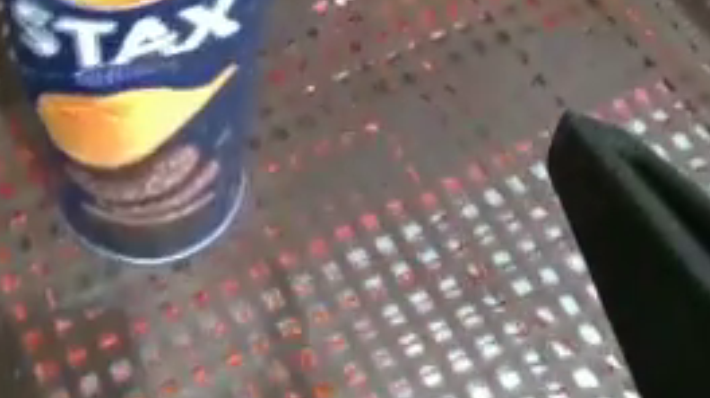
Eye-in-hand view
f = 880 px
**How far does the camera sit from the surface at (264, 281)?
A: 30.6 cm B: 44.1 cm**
A: 30.6 cm

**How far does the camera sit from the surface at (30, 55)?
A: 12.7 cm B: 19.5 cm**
B: 19.5 cm

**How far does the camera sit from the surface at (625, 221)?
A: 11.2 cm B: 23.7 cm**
A: 11.2 cm

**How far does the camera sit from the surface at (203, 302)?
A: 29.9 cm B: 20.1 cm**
A: 29.9 cm

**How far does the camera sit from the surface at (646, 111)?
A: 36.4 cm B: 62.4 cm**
A: 36.4 cm

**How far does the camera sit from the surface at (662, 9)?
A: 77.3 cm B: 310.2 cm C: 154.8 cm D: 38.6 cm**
D: 38.6 cm

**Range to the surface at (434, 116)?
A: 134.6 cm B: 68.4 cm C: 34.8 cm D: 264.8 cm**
C: 34.8 cm

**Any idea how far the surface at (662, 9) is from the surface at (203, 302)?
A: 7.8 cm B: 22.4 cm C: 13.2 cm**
B: 22.4 cm

